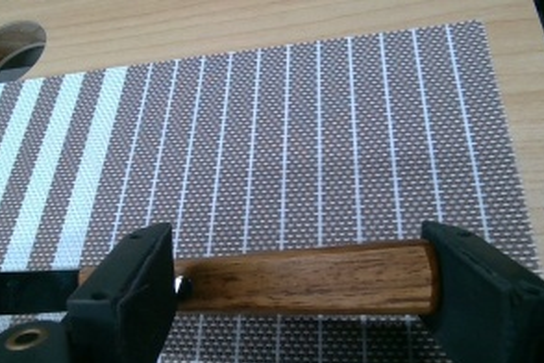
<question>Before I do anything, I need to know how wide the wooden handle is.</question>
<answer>13 mm</answer>
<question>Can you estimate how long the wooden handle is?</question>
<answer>55 mm</answer>
